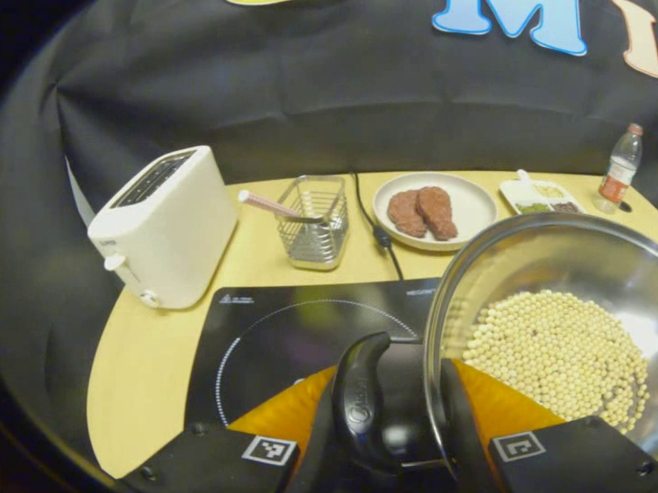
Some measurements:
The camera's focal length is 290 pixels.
Order the point at [408, 270] and the steel pot at [579, 336] by distance to the camera: which is closest?
steel pot at [579, 336]

how far is it the steel pot at [579, 336] to the black induction cooktop at [283, 336]
Answer in cm. Roughly is fine. Leave out the unit.
28

Looking at this photo, what's the depth of the point at [558, 155]? Answer in cm. Roughly is fine. Leave out the unit.
49

Depth of the black induction cooktop at [283, 336] from the viewer? Answer in cm. Roughly is fine. Leave out the unit.
28

Let me know the depth of the point at [446, 113]. Answer in cm. Roughly is fine. Leave out the unit.
49

